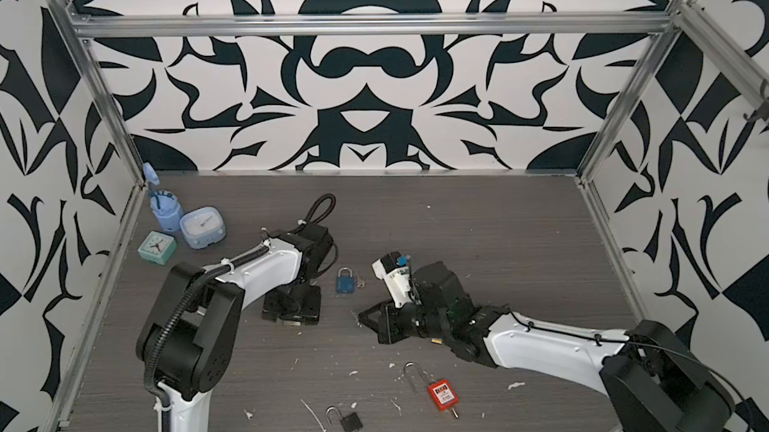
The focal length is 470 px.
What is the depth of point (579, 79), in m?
1.089
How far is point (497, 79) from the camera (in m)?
1.082
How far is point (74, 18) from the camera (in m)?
0.934
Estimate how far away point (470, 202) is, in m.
1.230
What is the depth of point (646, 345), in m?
0.516
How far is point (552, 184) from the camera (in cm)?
126.0
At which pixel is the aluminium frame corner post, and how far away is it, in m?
(81, 43), 0.970 m
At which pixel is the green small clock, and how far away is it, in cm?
(155, 247), 105.7 cm
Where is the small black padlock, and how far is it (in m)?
(351, 424), 0.839 m
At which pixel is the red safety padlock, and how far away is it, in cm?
(441, 391), 86.2 cm
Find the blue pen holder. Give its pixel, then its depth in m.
(167, 210), 1.061 m
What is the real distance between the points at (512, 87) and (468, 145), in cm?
18.7
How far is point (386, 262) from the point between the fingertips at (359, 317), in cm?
12.9
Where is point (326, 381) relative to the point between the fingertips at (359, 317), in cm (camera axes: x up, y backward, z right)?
-13.0, -3.1, -6.2
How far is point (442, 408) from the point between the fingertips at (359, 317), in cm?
22.2
